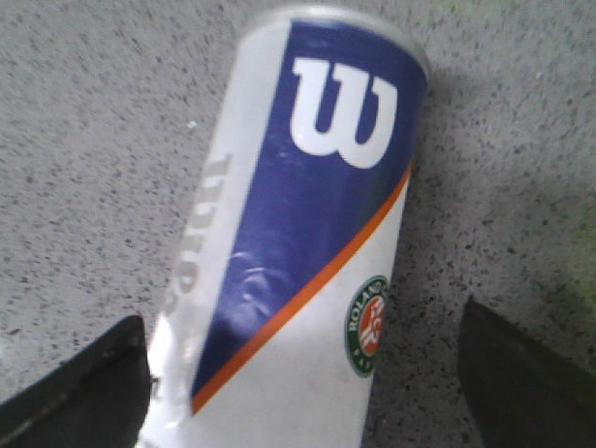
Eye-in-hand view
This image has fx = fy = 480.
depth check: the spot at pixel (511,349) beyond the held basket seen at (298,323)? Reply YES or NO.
I'd need a view that shows the held basket, and this one doesn't.
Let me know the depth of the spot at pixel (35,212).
Maybe 241 millimeters.
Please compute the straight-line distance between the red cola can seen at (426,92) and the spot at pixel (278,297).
No red cola can in view, so I can't say.
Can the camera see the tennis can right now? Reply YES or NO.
YES
